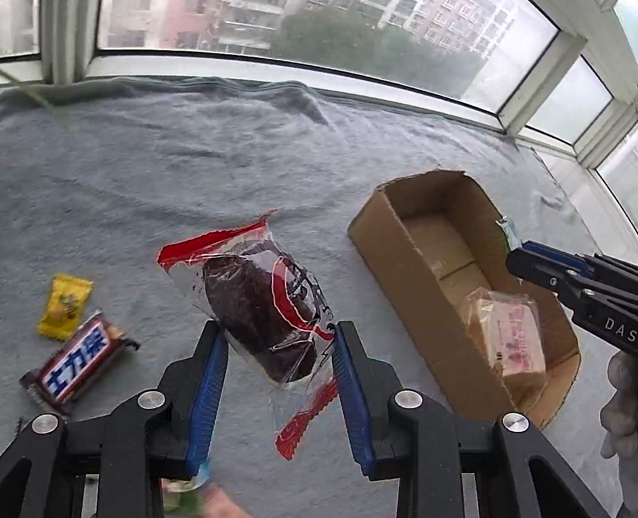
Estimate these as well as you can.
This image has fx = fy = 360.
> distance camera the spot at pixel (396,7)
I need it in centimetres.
43.8cm
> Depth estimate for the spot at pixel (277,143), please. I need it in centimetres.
38.3cm
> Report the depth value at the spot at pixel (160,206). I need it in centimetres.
27.7cm
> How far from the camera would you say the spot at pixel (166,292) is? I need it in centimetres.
24.1cm
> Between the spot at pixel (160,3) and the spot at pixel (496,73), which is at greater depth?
the spot at pixel (496,73)
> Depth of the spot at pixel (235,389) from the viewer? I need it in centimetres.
22.7cm
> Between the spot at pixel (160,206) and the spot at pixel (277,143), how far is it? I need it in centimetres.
16.0cm
